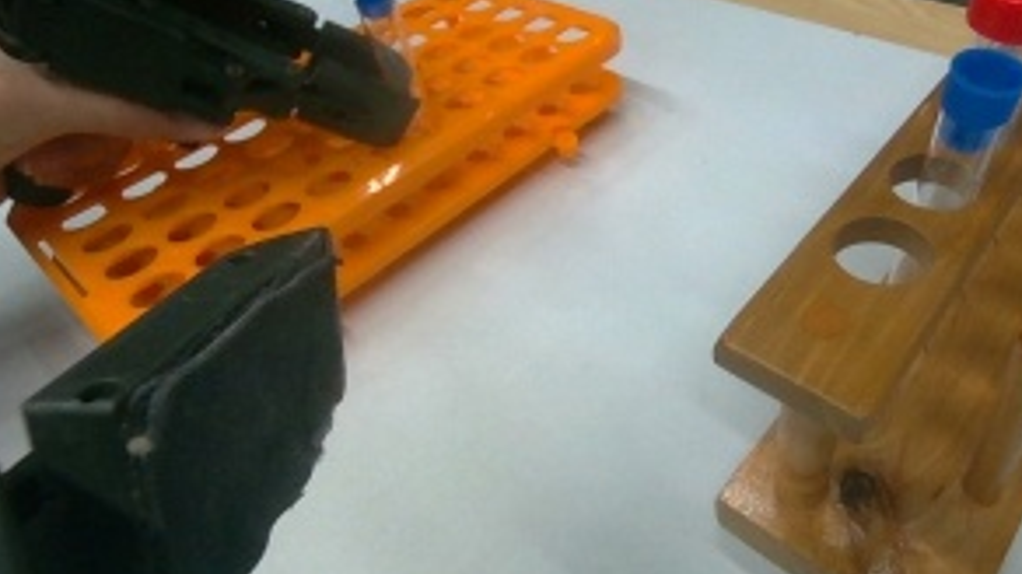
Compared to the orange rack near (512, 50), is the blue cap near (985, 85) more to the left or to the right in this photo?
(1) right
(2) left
1
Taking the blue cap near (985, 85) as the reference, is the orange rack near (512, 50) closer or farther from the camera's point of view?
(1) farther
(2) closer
1
